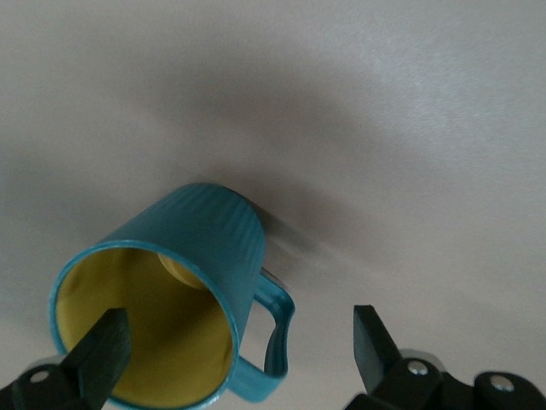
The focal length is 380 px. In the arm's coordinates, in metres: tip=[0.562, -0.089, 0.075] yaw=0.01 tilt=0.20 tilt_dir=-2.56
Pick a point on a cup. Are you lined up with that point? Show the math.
Cup: at (194, 261)
Going straight down, the gripper lands at: (241, 313)
Gap right in the image ≈ -0.017 m
Gap up in the image ≈ 0.027 m
Image right, in the arm's axes = (cos(yaw), sin(yaw)) = (cos(0.01), sin(0.01)) = (1.000, 0.010)
Image up, in the arm's axes = (-sin(yaw), cos(yaw)) = (-0.010, 1.000)
Move = gap right · image right + gap up · image up = -0.017 · (1.000, 0.010) + 0.027 · (-0.010, 1.000) = (-0.017, 0.027) m
New position = tip + move = (0.562, -0.089) + (-0.017, 0.027) = (0.545, -0.062) m
Distance to move = √((-0.017)² + 0.027²) = 0.032 m
Lined up (within 0.02 m)? 0.032 ≥ 0.02, so no
